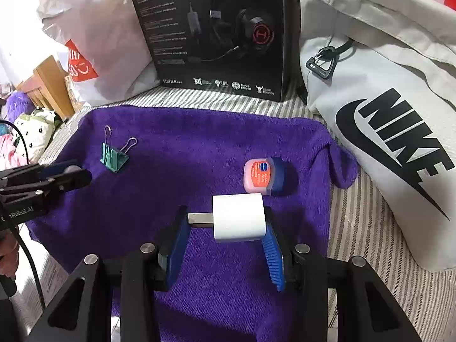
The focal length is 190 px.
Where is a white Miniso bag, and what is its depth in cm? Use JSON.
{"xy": [82, 41], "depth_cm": 17.6}
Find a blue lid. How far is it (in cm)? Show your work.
Pixel: (278, 176)
Endpoints: (276, 156), (278, 193)
Size in pixels = √((278 − 276)² + (193 − 156)²) = 37 px
Actual size ≈ 3.3 cm
Distance from the camera = focal length × actual size ÷ size in pixels = 190 × 3.3 ÷ 37 = 16.9 cm
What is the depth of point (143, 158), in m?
0.217
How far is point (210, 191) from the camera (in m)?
0.181
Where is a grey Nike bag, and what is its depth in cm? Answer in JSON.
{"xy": [388, 111], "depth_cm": 11.0}
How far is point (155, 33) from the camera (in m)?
0.226
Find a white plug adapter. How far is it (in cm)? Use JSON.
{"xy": [239, 217], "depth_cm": 9.9}
